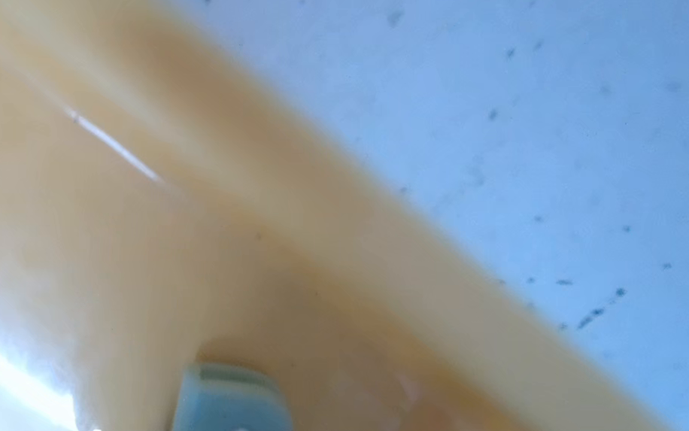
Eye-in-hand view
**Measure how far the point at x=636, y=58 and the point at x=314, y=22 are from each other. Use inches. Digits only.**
2

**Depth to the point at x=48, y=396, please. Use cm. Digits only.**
9

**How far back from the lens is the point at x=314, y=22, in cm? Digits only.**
9

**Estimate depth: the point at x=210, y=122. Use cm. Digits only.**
9

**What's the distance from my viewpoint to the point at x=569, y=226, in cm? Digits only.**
11

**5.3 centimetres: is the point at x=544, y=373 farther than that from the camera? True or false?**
true

